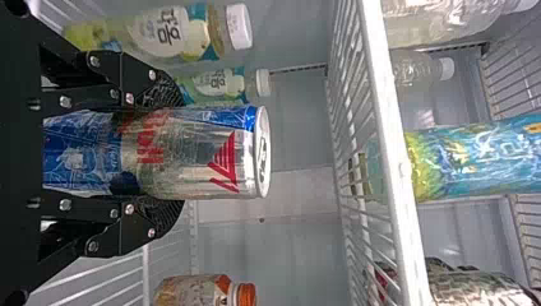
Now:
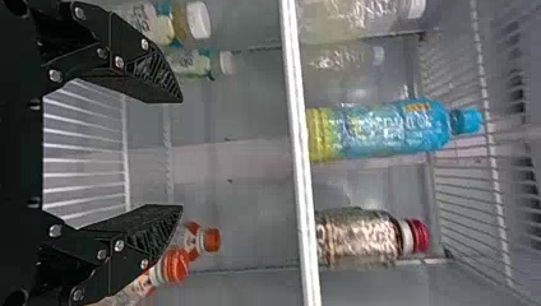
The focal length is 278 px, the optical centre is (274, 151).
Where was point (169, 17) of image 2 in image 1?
[204, 22]
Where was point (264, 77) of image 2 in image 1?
[300, 100]
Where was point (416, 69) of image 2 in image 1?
[477, 86]
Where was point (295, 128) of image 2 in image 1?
[391, 162]
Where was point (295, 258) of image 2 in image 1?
out of view
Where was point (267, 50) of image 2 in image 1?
[306, 70]
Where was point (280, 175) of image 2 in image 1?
[320, 212]
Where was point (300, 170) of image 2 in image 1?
[404, 222]
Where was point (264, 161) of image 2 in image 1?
[302, 196]
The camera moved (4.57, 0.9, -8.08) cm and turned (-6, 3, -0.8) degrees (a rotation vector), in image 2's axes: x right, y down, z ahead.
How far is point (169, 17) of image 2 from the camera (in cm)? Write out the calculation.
In image 1: (204, 22)
Lens distortion: small
With the camera's turn undone = (204, 22) rotated by (6, -3, 0.8) degrees = (186, -19)
Shift in y = -19 - 17 = -36 px
Pixels from centre = -19 - 151 = -170 px
Depth = (focal length · move down - pixels from centre · move ahead) / shift = (278 · 0.9 - (-170) · (-8.08)) / (-36) = (250.2 - 1373.6) / (-36) = -1123.4 / (-36) = 31.2 cm
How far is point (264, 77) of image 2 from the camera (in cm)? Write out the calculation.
In image 1: (300, 100)
Lens distortion: small
With the camera's turn undone = (300, 100) rotated by (6, -3, 0.8) degrees = (287, 70)
Shift in x = 287 - 264 = 23 px
Pixels from centre = 287 - 274 = 13 px
Depth = (focal length · move right - pixels from centre · move ahead) / shift = (278 · 4.57 - 13 · (-8.08)) / 23 = (1270.46 - (-105.04)) / 23 = 1375.5 / 23 = 59.8 cm
